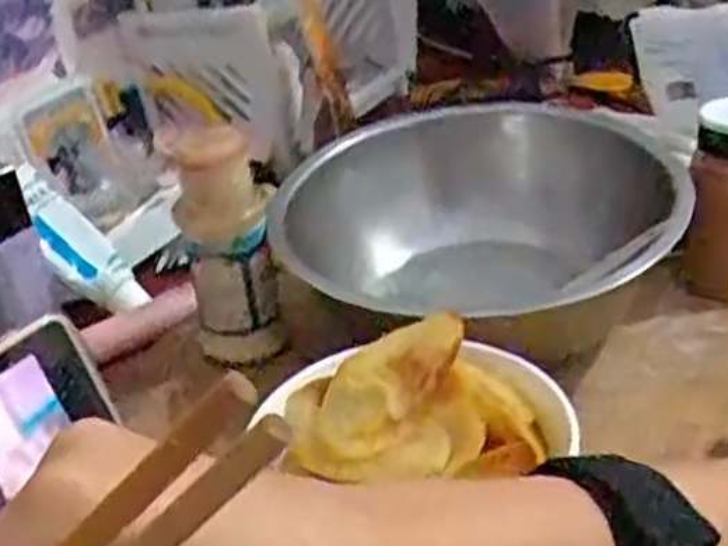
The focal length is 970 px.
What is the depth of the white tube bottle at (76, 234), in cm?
64.5
